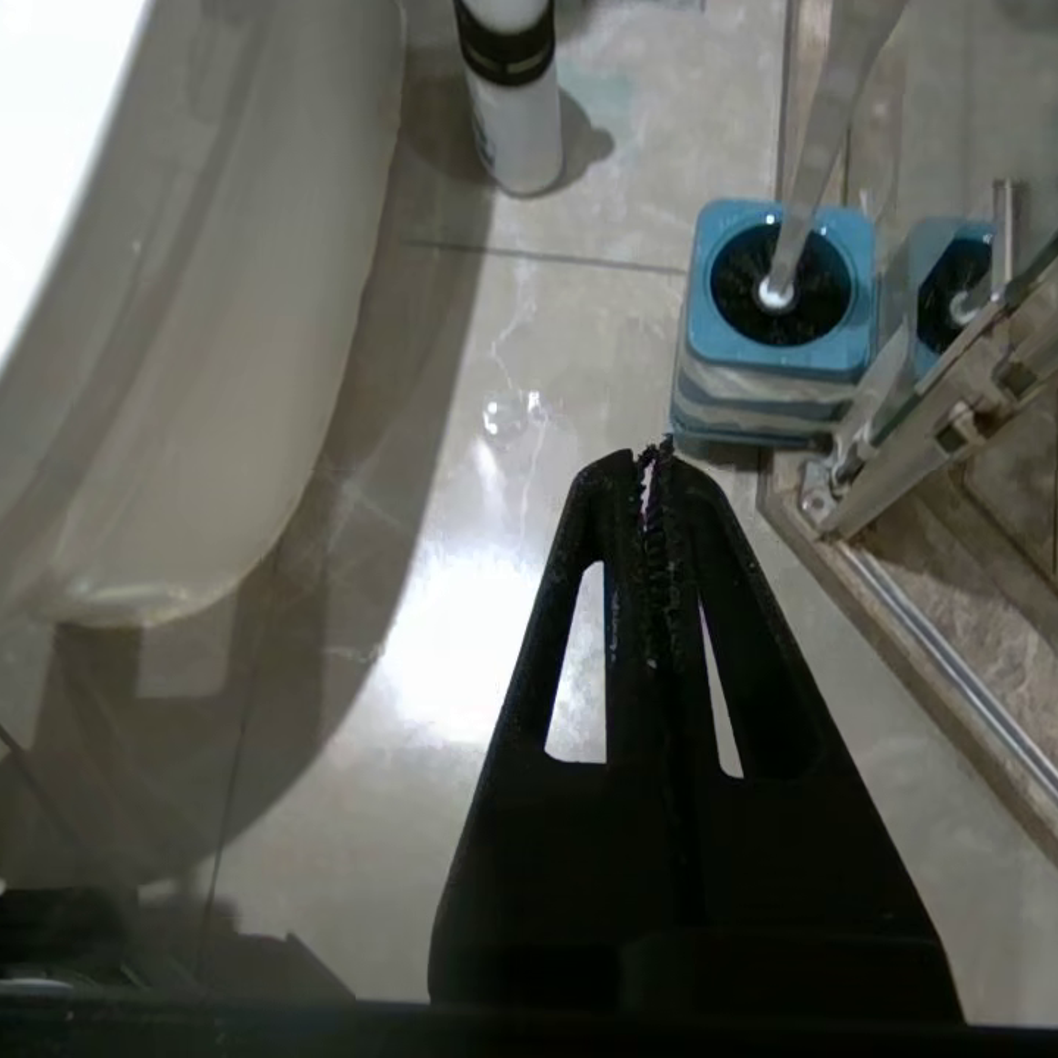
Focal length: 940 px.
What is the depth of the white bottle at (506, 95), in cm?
64.1
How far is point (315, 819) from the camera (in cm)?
64.8
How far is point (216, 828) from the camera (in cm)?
65.1
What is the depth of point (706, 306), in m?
0.525
